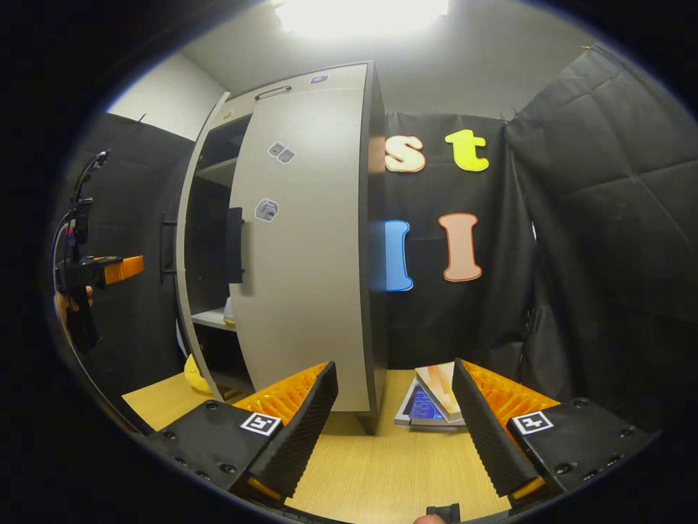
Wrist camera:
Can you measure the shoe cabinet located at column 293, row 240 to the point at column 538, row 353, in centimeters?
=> 97.1 centimeters.
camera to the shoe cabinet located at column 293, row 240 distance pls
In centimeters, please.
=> 38.4 centimeters.
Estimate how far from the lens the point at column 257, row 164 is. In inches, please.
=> 15.3 inches.
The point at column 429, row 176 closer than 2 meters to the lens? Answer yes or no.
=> Yes.
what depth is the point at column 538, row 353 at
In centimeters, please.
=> 62.2 centimeters.
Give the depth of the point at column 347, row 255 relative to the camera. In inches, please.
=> 14.9 inches.
